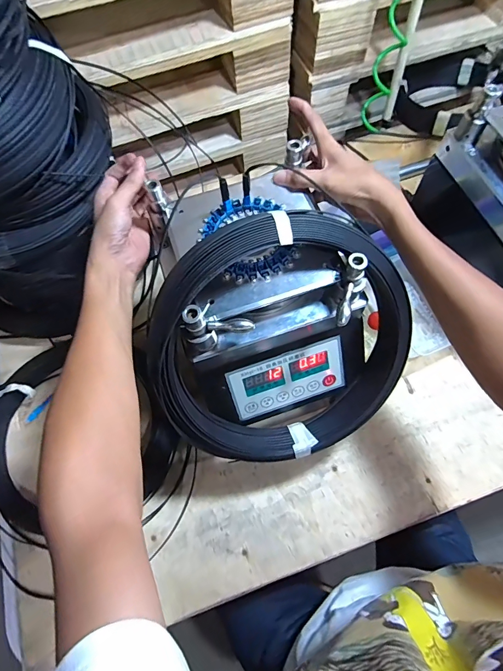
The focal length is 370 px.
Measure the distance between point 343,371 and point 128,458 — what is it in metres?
0.298

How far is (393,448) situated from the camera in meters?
0.585

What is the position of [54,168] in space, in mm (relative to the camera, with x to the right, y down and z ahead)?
(-257, -218, 479)

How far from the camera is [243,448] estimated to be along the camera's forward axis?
1.470ft

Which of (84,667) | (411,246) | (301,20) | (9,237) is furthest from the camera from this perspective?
(301,20)

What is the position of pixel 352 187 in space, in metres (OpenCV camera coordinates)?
(0.116, -0.170, 0.420)

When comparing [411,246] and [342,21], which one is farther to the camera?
[342,21]

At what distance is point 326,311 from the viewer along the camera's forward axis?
1.385 ft

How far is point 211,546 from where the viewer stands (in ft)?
1.753

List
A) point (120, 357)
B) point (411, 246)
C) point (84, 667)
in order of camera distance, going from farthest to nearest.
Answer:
1. point (411, 246)
2. point (120, 357)
3. point (84, 667)

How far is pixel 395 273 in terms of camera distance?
0.404 meters

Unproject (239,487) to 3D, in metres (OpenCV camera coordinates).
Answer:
(-0.019, 0.235, 0.569)

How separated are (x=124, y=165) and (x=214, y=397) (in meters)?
0.311

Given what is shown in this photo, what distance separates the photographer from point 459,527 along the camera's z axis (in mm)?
618

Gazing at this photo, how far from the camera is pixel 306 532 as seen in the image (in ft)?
1.771

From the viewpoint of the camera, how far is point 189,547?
534mm

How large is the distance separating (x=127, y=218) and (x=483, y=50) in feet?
3.191

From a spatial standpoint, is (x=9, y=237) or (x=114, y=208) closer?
(x=114, y=208)

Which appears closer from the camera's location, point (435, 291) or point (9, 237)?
point (435, 291)

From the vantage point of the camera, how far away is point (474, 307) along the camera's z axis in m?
0.367

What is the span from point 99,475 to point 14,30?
48.8 centimetres

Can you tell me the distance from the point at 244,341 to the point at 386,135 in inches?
26.94

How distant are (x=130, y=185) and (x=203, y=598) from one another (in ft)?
1.795
